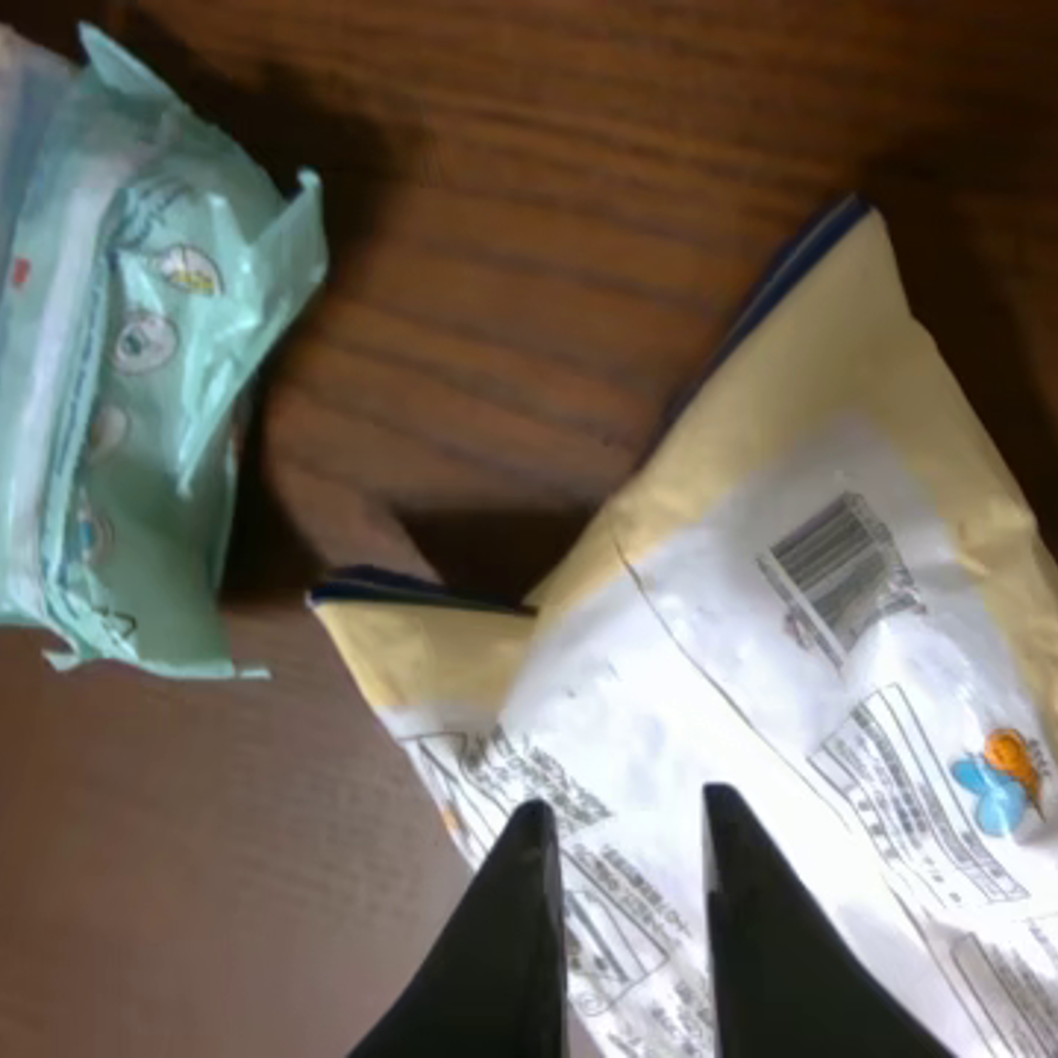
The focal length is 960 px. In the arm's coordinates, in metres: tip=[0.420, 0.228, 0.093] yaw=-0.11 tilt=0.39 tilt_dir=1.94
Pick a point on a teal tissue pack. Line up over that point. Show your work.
Teal tissue pack: pixel (168, 251)
Where the gripper would land: (677, 697)
Error right in the image: about -0.086 m
Error up in the image: about 0.075 m
Image right, in the arm's axes = (cos(yaw), sin(yaw)) = (cos(-0.11), sin(-0.11)) = (0.994, -0.110)
Image up, in the arm's axes = (-sin(yaw), cos(yaw)) = (0.110, 0.994)
Move = error right * image right + error up * image up = -0.086 * (0.994, -0.110) + 0.075 * (0.110, 0.994) = (-0.077, 0.084) m
Target = tip + move = (0.420, 0.228) + (-0.077, 0.084) = (0.343, 0.312) m
Distance to move = sqrt((-0.077)^2 + 0.084^2) = 0.114 m
Lined up to begin with (within 0.02 m)? 0.114 >= 0.02, so no
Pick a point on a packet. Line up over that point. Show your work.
Packet: pixel (806, 642)
Where the gripper would land: (677, 697)
Error right in the image: about 0.021 m
Error up in the image: about 0.010 m
Image right, in the arm's axes = (cos(yaw), sin(yaw)) = (cos(-0.11), sin(-0.11)) = (0.994, -0.110)
Image up, in the arm's axes = (-sin(yaw), cos(yaw)) = (0.110, 0.994)
Move = error right * image right + error up * image up = 0.021 * (0.994, -0.110) + 0.010 * (0.110, 0.994) = (0.022, 0.008) m
Target = tip + move = (0.420, 0.228) + (0.022, 0.008) = (0.442, 0.236) m
Distance to move = sqrt(0.022^2 + 0.008^2) = 0.023 m
Lined up to begin with (within 0.02 m)? 0.023 >= 0.02, so no
